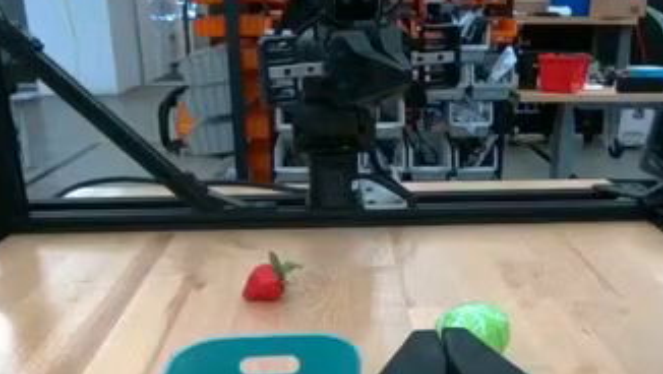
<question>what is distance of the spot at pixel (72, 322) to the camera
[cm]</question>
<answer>52.9 cm.</answer>
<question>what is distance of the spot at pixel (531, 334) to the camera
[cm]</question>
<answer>48.4 cm.</answer>
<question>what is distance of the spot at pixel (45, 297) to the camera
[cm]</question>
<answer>57.7 cm.</answer>
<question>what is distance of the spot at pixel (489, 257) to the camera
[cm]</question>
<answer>63.3 cm.</answer>
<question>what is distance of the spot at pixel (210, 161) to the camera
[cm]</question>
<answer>304.9 cm.</answer>
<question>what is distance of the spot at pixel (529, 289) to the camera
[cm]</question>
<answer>55.9 cm.</answer>
